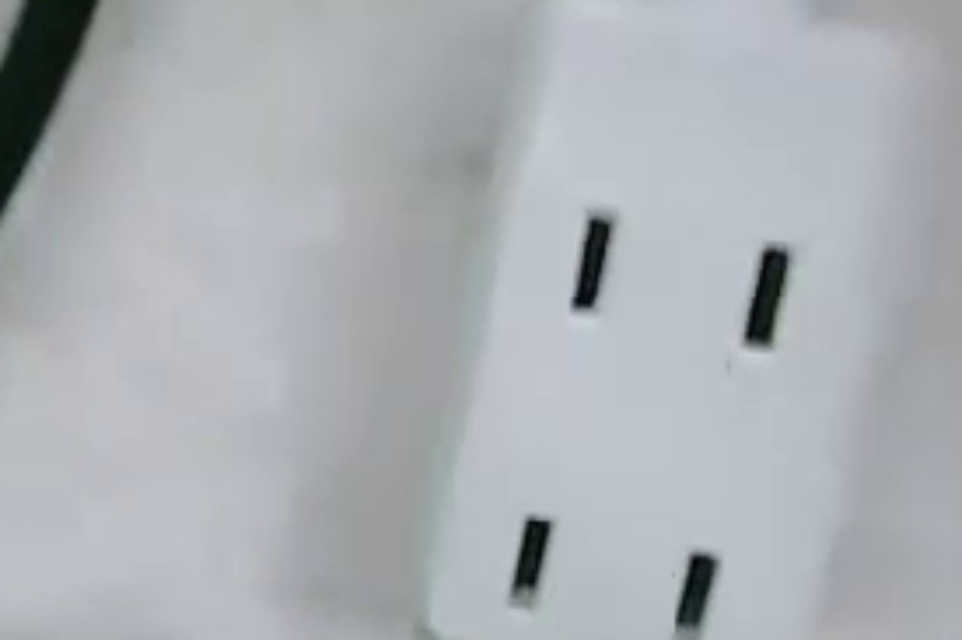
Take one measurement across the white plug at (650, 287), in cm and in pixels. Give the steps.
True size ≈ 2.7 cm
Edges: (490, 257), (882, 332)
Size in pixels = √((882 − 490)² + (332 − 257)²) = 399 px
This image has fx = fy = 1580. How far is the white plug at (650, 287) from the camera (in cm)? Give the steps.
Distance from the camera = focal length × true size ÷ size in pixels = 1580 × 2.7 ÷ 399 = 10.7 cm
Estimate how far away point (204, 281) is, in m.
0.131
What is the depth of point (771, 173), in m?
0.107
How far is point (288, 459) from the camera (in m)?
0.136
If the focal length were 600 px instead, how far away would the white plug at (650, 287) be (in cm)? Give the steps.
Distance from the camera = focal length × true size ÷ size in pixels = 600 × 2.7 ÷ 399 = 4.1 cm
